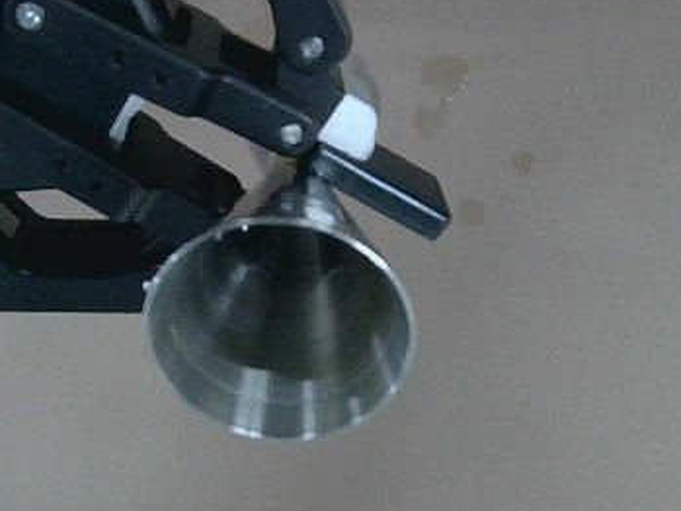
The range offset of the point at (418,0) beyond the point at (248,90) is 7.5 in.
Between the point at (121,63) and the point at (658,346), the one closer to the camera is the point at (121,63).
The range from the camera to the point at (203,435) is 16.1 in.
The distance from the camera to the point at (123,24) is 6.6 in.
The Euclidean distance from the point at (418,0) to the point at (203,435) measures 8.3 in.
